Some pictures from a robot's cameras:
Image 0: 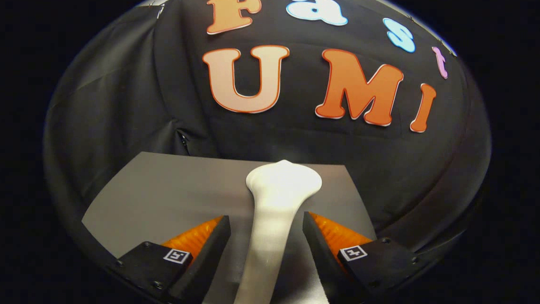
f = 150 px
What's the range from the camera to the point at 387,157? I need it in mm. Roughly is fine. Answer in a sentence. The point at 387,157 sits about 744 mm away.
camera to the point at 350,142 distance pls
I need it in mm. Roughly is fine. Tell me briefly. Close to 715 mm.
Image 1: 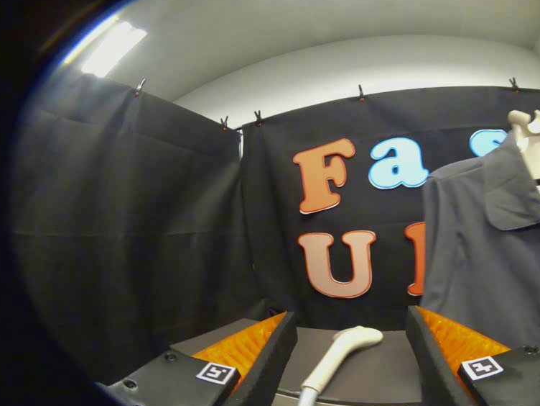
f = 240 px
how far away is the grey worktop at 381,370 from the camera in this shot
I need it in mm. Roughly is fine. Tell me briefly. 288 mm or so.
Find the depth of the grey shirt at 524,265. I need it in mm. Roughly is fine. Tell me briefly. Somewhere near 132 mm.
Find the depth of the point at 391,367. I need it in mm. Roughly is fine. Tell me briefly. About 289 mm from the camera.
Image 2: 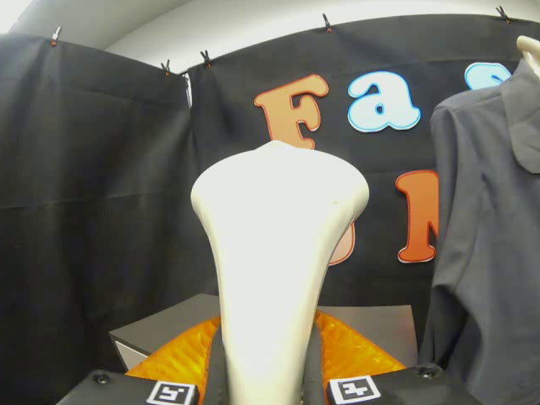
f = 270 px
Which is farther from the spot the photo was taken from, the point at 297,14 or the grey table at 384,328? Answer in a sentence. It would be the point at 297,14.
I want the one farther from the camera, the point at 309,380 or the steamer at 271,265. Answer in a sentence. The steamer at 271,265, it's more distant.
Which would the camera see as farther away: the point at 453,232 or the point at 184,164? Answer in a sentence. The point at 184,164 is further away.
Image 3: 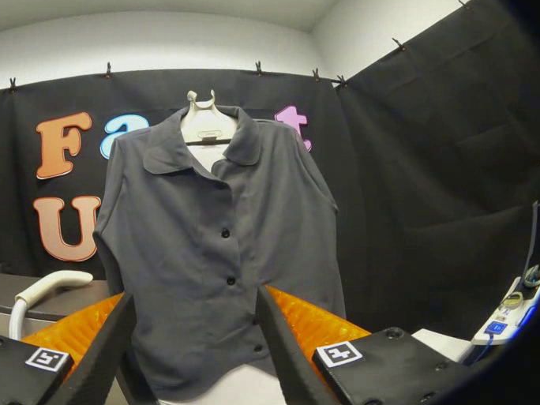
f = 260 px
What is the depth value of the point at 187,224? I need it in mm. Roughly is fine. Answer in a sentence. Its depth is about 404 mm.
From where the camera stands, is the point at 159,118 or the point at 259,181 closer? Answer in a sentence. I'd say the point at 259,181.
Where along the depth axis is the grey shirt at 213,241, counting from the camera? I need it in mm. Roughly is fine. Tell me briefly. Maybe 409 mm.
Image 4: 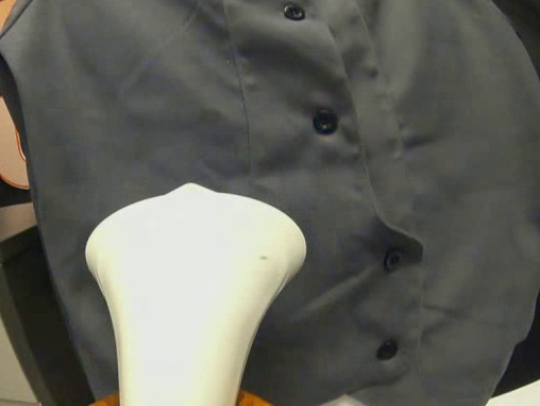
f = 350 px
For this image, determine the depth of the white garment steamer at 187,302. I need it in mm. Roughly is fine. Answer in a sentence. Its depth is about 110 mm.
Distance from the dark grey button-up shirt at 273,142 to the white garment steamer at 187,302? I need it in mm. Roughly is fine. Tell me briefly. Looks like 131 mm.
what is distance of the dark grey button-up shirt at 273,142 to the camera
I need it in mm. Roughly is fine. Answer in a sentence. Its depth is about 209 mm.
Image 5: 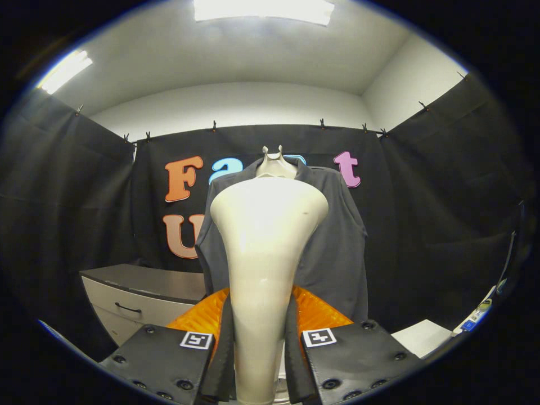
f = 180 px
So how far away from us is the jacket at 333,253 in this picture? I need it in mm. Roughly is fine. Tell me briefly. Estimated at 440 mm.
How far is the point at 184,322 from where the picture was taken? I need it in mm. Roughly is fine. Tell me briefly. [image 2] 518 mm.
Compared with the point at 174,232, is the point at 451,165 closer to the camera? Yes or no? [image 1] yes
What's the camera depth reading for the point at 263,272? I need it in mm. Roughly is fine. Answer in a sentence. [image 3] I'd estimate 429 mm.
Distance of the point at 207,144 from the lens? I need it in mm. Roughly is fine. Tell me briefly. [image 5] 1187 mm from the camera.
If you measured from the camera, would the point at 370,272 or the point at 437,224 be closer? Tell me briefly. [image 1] The point at 437,224, it seems.
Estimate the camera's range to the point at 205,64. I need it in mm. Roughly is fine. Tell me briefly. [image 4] Maybe 204 mm.
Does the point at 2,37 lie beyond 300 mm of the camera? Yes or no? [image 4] no
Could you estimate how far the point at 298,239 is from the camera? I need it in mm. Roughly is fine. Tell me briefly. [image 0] Somewhere near 169 mm.
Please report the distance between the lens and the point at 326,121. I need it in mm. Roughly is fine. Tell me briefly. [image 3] Around 1320 mm.
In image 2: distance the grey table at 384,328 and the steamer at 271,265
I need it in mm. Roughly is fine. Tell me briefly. Estimated: 442 mm.
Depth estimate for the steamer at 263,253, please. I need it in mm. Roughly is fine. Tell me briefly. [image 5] Depth: 109 mm.
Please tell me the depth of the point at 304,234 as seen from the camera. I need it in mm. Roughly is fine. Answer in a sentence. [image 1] I'd say 1008 mm.
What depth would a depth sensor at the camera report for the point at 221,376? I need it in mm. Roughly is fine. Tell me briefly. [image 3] About 355 mm.
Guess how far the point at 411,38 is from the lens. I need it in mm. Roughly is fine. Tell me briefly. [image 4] Roughly 224 mm.
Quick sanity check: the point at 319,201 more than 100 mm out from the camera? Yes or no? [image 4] yes
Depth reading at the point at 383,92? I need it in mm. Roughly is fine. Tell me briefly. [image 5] Close to 1574 mm.
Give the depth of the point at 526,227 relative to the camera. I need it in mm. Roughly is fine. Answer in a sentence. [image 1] The depth is 142 mm.
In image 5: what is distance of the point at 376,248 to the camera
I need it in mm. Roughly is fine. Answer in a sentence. It's about 1050 mm away.
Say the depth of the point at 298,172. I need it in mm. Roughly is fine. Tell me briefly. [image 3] Approximately 500 mm.
